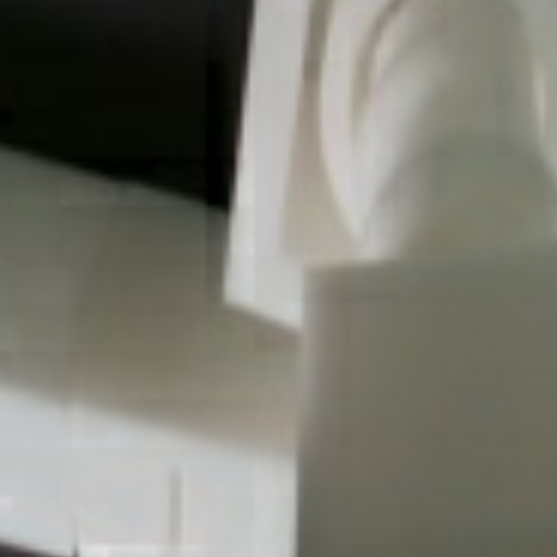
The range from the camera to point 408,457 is 75 mm.
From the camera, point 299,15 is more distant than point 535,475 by 44 mm.
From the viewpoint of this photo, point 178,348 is 154 mm away.
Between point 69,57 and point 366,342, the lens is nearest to point 366,342.
